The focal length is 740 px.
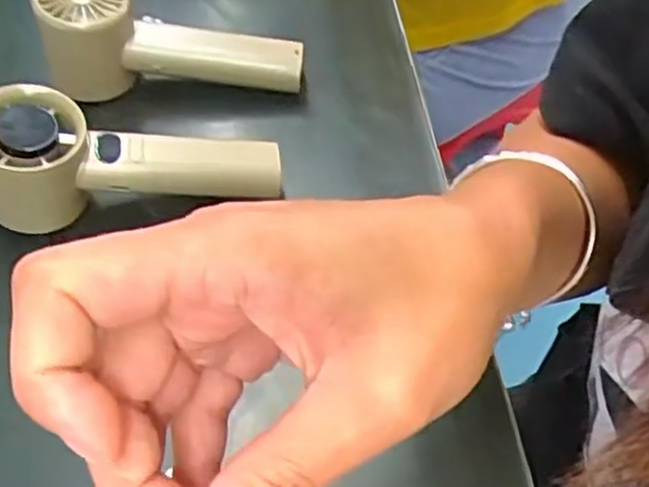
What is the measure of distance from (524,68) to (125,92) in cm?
45.7

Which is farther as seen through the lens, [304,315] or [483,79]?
[483,79]

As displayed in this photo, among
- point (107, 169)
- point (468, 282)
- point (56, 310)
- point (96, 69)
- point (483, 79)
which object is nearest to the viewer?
point (56, 310)

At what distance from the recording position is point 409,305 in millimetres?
164

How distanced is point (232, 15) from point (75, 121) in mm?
270

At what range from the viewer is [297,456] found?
159 mm

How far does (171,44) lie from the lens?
1.469 ft

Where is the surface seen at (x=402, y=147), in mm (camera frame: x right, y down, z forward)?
(47, -58, 455)

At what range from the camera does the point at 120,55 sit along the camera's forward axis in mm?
440

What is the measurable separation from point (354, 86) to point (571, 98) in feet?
0.613

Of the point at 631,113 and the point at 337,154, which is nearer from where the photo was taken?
the point at 631,113

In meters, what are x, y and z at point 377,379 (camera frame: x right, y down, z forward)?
(0.011, 0.029, 0.158)

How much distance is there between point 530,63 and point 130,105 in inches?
18.05

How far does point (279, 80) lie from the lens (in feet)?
1.503

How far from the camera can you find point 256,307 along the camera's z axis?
0.510 feet

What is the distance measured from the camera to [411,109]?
0.478 meters

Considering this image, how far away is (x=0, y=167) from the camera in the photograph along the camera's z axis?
1.178 ft

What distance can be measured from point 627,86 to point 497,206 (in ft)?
0.366

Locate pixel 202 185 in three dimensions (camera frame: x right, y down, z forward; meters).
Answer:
(-0.066, -0.031, 0.402)

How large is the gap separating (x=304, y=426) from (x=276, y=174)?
264 mm

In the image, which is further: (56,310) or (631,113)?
(631,113)

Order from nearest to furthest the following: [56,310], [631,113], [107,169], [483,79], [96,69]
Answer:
1. [56,310]
2. [631,113]
3. [107,169]
4. [96,69]
5. [483,79]

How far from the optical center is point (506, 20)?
0.703 meters
